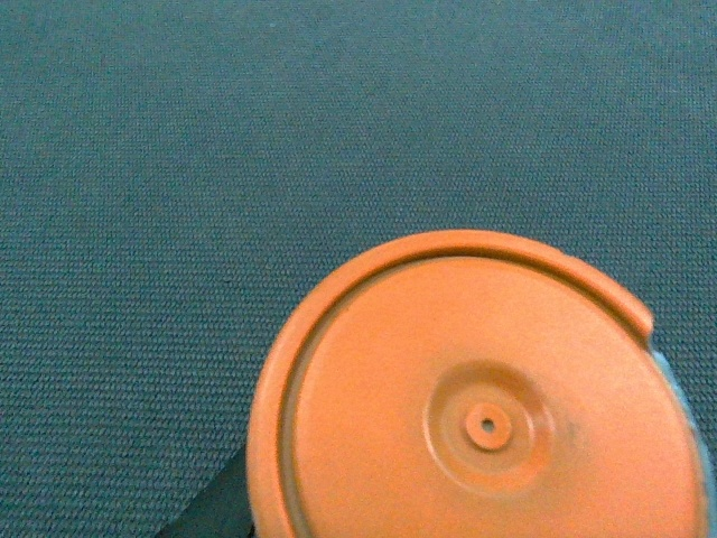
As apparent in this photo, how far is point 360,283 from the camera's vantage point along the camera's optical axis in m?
0.067

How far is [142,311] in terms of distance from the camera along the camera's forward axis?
0.470ft

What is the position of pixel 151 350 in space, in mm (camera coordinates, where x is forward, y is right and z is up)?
(137, -66, -22)

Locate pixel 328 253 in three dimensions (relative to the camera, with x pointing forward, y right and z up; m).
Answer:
(0.149, -0.013, 0.008)

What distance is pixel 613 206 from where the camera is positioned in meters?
0.156

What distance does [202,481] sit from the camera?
4.35 inches

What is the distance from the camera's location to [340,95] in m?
0.197

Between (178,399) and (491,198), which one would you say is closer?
(178,399)

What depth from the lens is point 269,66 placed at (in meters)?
0.200

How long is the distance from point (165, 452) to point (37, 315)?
6.5cm

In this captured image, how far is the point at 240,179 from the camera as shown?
6.87 inches

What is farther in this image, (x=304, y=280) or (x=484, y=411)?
(x=304, y=280)

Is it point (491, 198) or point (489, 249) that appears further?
point (491, 198)

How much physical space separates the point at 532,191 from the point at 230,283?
11.0cm

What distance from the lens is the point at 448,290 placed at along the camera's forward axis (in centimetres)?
6.6

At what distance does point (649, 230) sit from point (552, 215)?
0.103ft

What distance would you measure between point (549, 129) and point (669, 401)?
0.141 m

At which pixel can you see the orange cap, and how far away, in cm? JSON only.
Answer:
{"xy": [481, 405], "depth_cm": 6.2}
